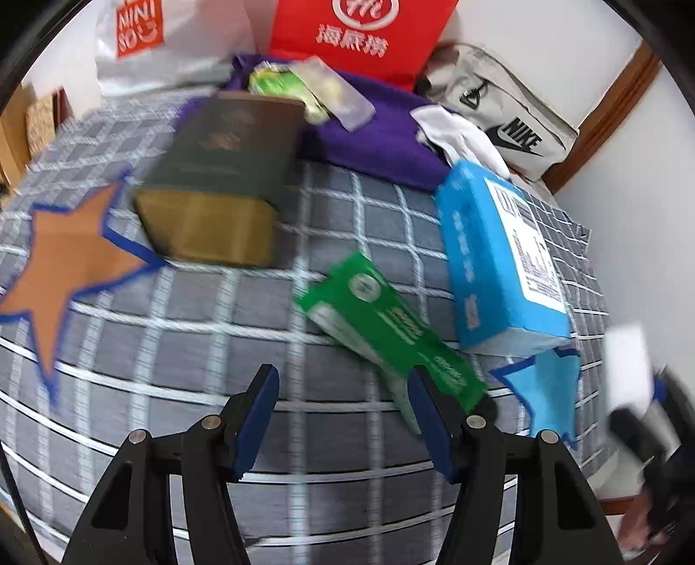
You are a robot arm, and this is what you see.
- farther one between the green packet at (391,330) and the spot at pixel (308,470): the green packet at (391,330)
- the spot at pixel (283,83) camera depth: 19.4 cm
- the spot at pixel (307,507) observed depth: 10.8 cm
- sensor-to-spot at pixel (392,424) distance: 14.0 cm
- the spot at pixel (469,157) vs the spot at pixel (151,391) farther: the spot at pixel (469,157)
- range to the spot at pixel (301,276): 16.3 cm
